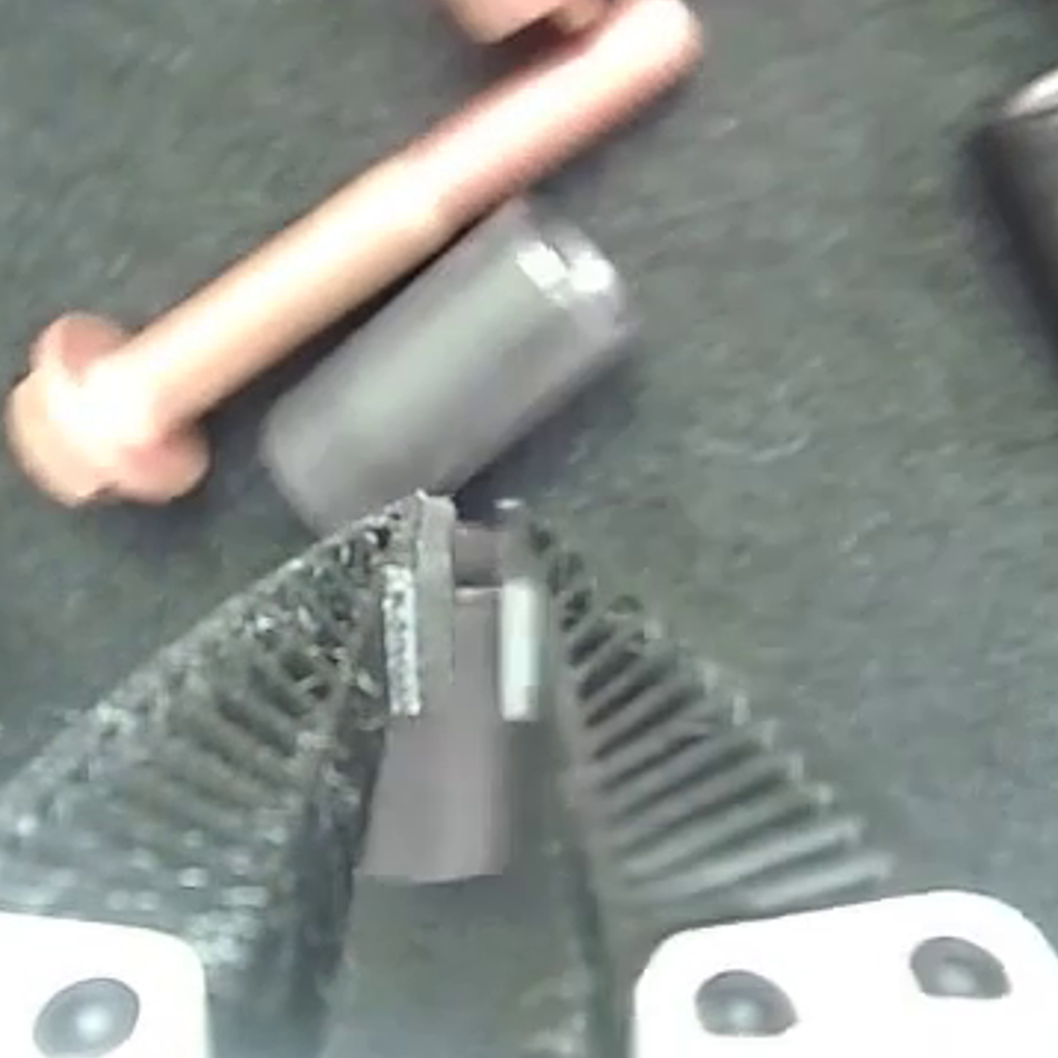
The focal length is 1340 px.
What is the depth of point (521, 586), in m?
0.120
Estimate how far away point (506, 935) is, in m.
0.167
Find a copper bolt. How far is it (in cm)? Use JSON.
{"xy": [359, 237], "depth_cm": 13.4}
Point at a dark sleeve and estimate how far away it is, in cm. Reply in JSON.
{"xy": [447, 769], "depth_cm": 13.3}
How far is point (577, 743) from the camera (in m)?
0.099
